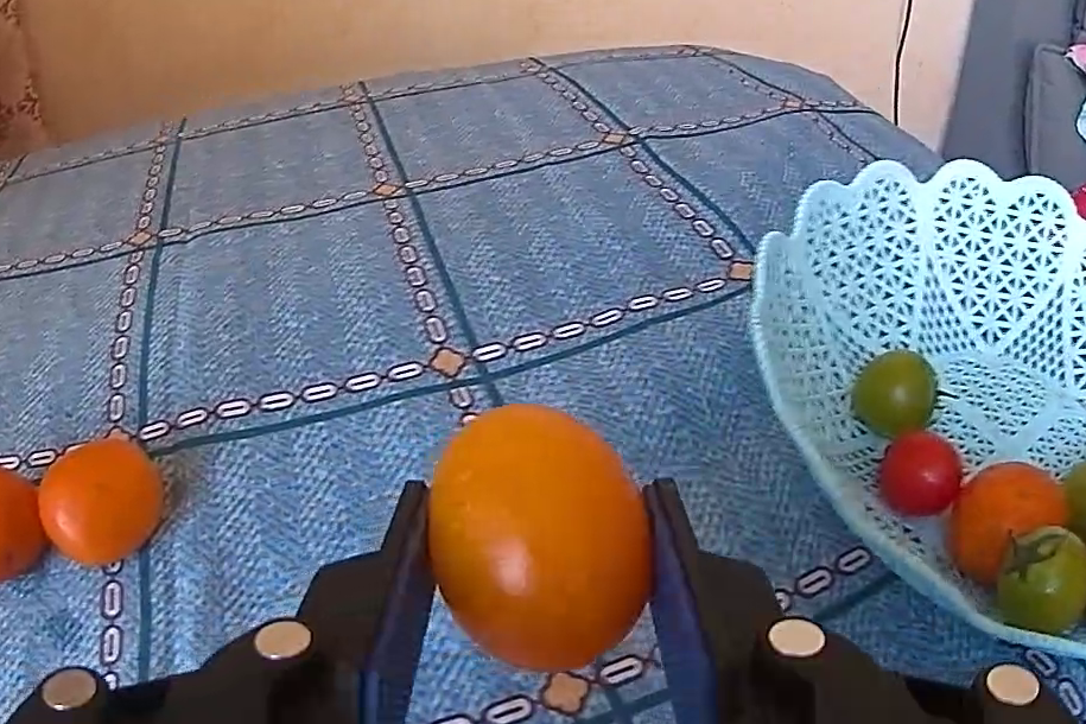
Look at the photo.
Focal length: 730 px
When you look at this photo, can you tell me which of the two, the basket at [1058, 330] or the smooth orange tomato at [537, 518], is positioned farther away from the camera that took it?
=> the basket
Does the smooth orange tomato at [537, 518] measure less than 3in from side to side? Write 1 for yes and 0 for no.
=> 1
